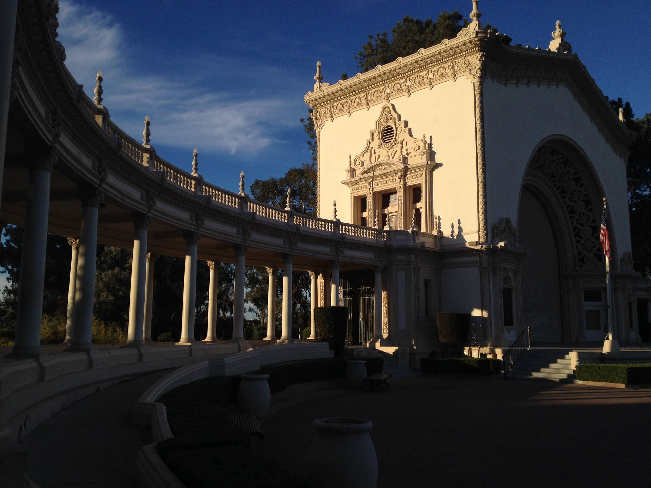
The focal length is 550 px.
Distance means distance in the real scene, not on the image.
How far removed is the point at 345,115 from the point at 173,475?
1498 inches

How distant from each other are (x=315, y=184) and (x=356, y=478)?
1898 inches

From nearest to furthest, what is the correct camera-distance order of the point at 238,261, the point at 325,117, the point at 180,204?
the point at 180,204 → the point at 238,261 → the point at 325,117

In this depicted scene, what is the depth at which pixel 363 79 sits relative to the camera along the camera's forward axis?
4006 centimetres

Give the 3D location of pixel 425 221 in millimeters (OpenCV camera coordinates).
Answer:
(6585, -1504, 36312)

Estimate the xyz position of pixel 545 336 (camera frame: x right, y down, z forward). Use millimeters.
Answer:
(16977, 7160, 42656)

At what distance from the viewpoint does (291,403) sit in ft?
63.1

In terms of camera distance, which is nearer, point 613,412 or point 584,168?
point 613,412

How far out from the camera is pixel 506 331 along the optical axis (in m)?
33.7

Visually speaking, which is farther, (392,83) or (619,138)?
(619,138)

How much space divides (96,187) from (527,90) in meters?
31.8

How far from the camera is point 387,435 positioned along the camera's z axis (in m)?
13.6

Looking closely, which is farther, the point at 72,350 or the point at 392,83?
the point at 392,83

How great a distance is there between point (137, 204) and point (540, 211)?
35735 millimetres

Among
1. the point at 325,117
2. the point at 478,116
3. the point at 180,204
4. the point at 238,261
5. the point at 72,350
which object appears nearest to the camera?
the point at 72,350

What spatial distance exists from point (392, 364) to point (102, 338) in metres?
15.3

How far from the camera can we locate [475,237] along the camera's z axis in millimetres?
33844

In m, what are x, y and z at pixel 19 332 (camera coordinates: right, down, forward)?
(-6.45, 1.86, 11.66)

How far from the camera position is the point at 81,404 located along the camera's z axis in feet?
38.1

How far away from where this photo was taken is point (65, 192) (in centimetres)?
1697

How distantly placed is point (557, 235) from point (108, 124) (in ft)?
125

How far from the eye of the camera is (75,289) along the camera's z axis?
52.9ft

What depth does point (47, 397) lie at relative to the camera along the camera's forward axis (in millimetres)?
10938
